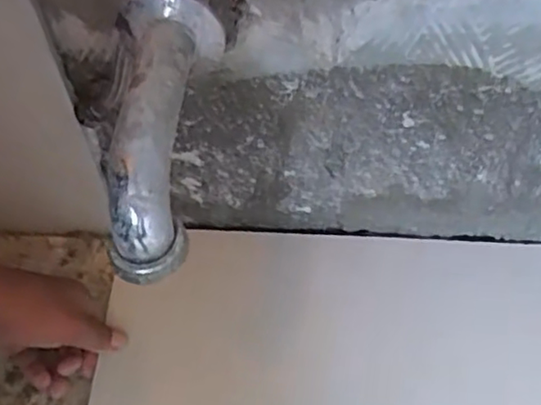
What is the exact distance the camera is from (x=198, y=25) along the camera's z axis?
38.7cm

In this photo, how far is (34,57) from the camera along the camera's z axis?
0.47 meters

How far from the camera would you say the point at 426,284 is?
555mm

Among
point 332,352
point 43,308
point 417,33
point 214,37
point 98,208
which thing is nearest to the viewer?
point 214,37

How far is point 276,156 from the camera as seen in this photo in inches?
21.88

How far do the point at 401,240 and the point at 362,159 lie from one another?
0.11m

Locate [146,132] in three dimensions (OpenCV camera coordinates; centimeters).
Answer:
(-6.5, -3.8, 33.2)

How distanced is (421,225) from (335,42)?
0.23 m

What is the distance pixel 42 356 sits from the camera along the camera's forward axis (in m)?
0.54

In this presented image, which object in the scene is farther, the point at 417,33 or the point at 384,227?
the point at 384,227

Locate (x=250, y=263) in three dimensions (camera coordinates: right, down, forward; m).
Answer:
(-0.017, 0.055, 0.583)

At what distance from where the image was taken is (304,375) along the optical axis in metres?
0.54

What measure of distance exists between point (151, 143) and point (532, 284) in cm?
37.8

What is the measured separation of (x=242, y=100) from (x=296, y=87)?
46 mm

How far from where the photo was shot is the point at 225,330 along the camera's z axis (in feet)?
1.85

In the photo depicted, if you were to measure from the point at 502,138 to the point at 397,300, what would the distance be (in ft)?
0.55

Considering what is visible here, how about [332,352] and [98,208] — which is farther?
[98,208]

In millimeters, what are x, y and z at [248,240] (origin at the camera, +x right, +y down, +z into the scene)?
(-21, 36, 605)

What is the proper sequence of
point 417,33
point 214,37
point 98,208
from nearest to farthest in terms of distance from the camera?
point 214,37, point 417,33, point 98,208

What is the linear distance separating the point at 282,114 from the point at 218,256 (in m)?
0.16

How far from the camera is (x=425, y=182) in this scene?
0.56m

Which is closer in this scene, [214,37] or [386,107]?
[214,37]

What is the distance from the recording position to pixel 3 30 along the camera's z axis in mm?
453
